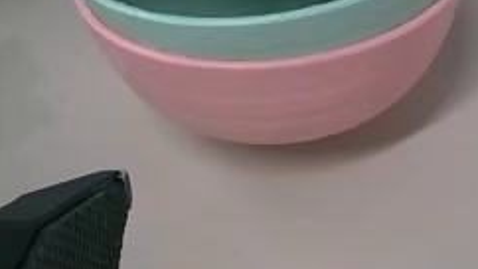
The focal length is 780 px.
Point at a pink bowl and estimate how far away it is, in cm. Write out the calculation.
Pixel: (285, 101)
Opposite edges: (118, 74), (438, 49)
Apparent span = sqrt((438 - 118)^2 + (74 - 49)^2) = 321 px
Real span: about 9.7 cm
Depth = focal length * real span / apparent span = 780 * 9.7 / 321 = 23.6 cm
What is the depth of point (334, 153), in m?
0.282
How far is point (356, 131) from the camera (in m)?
0.287
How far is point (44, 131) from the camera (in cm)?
30.3
